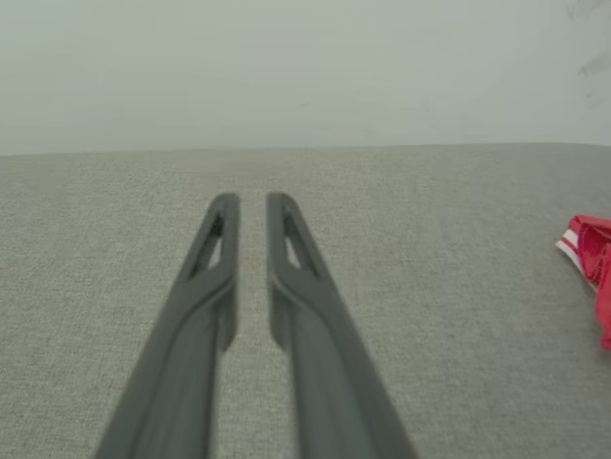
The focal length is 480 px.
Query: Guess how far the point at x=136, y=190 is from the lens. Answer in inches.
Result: Maybe 15.5 inches.
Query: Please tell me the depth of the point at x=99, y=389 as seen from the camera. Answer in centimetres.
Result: That's 23.1 centimetres.
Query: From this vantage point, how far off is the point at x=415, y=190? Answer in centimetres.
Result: 39.5 centimetres or so.
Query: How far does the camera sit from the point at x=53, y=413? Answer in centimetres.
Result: I'd estimate 22.1 centimetres.
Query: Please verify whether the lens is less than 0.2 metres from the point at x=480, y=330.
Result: No
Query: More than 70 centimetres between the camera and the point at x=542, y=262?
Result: No
